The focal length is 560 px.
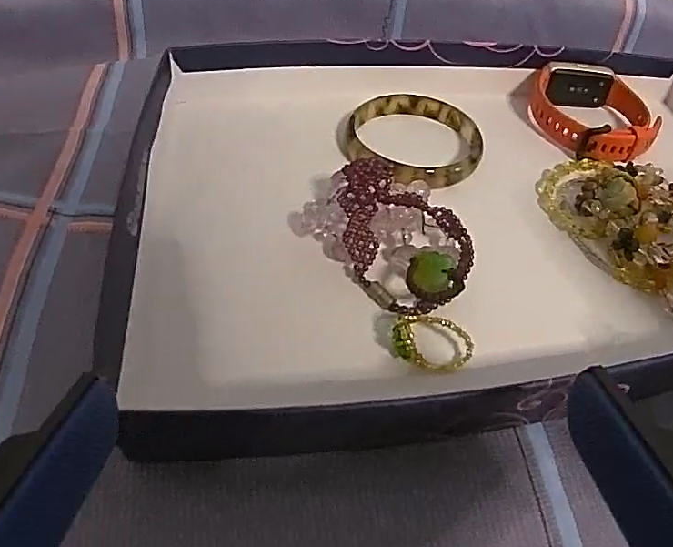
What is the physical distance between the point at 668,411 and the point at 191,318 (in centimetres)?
16.6

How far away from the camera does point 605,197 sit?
8.41 inches

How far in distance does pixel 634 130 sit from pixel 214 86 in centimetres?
20.8

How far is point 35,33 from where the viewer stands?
298 millimetres

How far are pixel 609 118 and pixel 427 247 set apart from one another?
162 millimetres

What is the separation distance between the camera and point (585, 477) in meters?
0.151

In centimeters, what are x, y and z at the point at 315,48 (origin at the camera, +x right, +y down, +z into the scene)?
(-1.1, -10.8, 25.5)

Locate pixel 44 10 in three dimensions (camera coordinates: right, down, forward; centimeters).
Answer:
(-18.7, -16.2, 29.0)

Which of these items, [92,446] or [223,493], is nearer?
[92,446]

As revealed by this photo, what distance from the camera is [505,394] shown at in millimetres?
137

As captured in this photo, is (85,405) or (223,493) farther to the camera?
(223,493)

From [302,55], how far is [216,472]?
0.195m

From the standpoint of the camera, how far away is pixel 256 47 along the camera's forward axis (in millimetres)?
250

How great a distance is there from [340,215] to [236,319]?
5.3cm

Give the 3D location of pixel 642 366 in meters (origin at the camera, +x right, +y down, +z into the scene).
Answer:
(0.087, 0.028, 0.142)

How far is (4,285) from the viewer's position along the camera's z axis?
0.589 feet

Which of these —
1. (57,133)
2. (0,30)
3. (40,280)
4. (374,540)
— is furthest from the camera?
(0,30)

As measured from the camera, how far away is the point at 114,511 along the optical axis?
137 millimetres

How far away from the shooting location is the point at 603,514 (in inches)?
5.61

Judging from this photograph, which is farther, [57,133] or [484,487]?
[57,133]

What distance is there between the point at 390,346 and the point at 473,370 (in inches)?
1.10

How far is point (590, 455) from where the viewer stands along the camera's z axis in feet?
0.332

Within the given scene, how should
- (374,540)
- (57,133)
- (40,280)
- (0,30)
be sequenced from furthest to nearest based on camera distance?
(0,30), (57,133), (40,280), (374,540)
